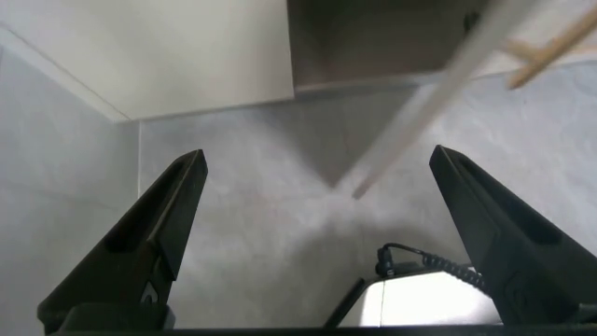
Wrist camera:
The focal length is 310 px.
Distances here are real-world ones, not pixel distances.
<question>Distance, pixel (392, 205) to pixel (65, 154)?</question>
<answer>28.6 inches.</answer>
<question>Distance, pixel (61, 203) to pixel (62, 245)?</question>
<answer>3.0 inches.</answer>
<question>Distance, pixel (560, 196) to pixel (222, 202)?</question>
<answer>35.1 inches.</answer>
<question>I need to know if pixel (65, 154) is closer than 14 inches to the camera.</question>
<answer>No.</answer>
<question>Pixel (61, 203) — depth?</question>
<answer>21.1 inches.</answer>
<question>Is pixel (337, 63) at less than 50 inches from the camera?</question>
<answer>Yes.</answer>
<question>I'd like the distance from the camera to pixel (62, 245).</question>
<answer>20.5 inches.</answer>
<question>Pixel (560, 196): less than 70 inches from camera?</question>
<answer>Yes.</answer>
